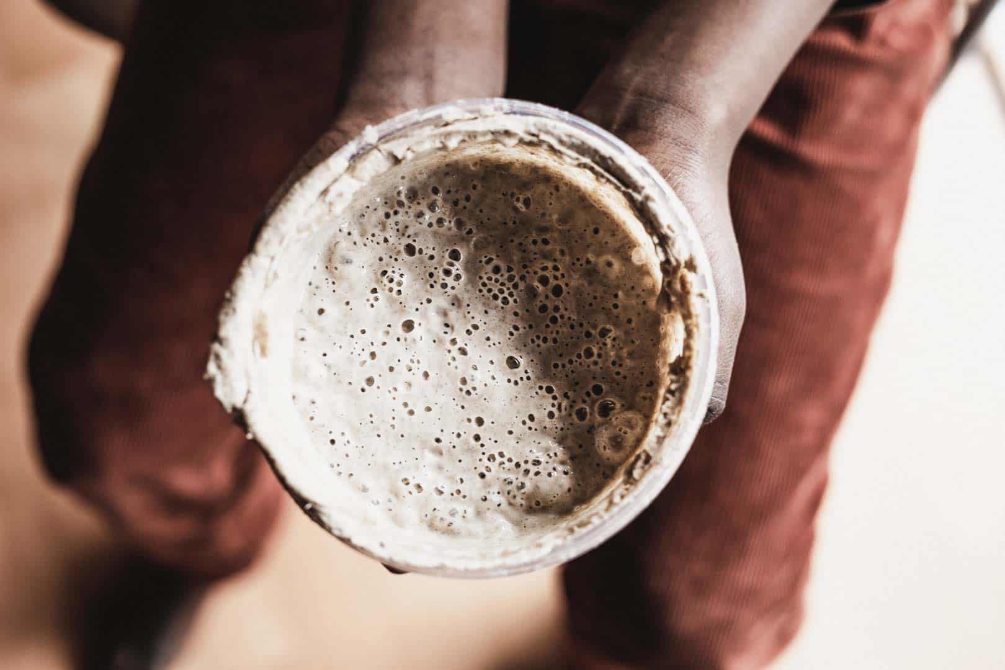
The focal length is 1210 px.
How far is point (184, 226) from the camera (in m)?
0.470
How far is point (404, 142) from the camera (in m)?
0.321
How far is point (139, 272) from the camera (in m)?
0.469
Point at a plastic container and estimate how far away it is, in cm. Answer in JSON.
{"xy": [667, 239], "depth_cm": 31.9}
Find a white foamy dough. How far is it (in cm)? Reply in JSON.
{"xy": [457, 342], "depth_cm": 35.2}
